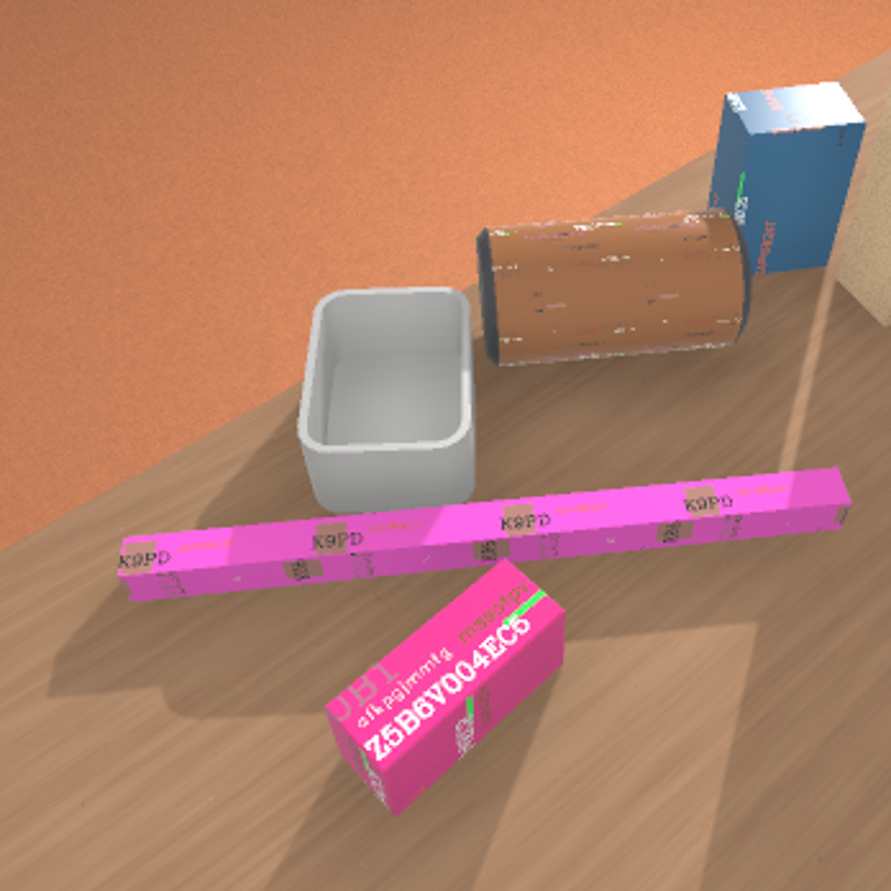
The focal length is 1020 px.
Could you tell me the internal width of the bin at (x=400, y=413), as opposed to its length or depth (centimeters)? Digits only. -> 6.4
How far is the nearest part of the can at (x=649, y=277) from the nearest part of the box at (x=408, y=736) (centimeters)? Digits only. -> 11.8
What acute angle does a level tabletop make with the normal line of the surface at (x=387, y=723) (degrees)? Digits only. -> 90
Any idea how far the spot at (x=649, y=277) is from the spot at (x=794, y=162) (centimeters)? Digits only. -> 10.1
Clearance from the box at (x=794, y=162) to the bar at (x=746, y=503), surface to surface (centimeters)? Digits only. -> 14.3
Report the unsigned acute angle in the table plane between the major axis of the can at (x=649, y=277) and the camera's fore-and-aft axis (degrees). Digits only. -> 89
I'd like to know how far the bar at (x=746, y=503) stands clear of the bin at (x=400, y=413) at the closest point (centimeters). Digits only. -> 1.2
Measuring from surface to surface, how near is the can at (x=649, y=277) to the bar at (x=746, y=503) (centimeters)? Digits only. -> 7.7
